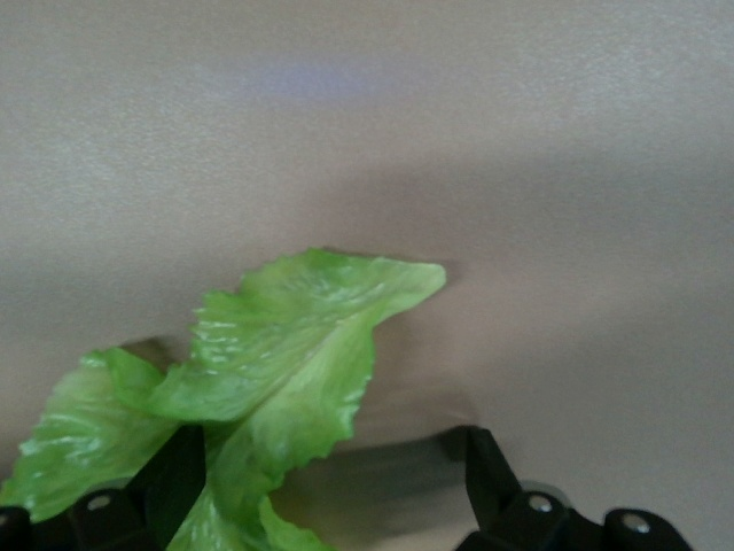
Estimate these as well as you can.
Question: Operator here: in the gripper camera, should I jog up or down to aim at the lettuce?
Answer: up

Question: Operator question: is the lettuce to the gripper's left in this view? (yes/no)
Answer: Yes.

